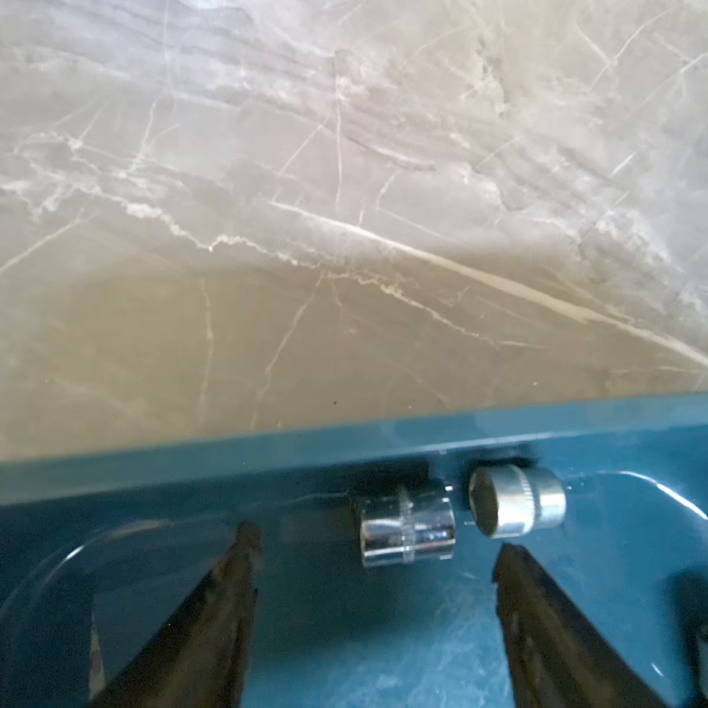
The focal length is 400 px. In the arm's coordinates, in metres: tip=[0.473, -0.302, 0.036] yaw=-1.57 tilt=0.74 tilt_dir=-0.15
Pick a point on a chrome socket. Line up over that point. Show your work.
Chrome socket: pixel (405, 532)
Spot straight below the gripper: (367, 560)
Gap right in the image: about 0.009 m
Gap up in the image: about 0.006 m
Image right, in the arm's axes = (cos(yaw), sin(yaw)) = (cos(-1.57), sin(-1.57)) = (0.001, -1.000)
Image up, in the arm's axes = (-sin(yaw), cos(yaw)) = (1.000, 0.001)
Move = gap right * image right + gap up * image up = 0.009 * (0.001, -1.000) + 0.006 * (1.000, 0.001) = (0.006, -0.009) m
Goal = tip + move = (0.473, -0.302) + (0.006, -0.009) = (0.479, -0.311) m
Distance to move = sqrt(0.006^2 + (-0.009)^2) = 0.011 m
Lined up before the move (within 0.02 m)? 0.011 < 0.02, so yes
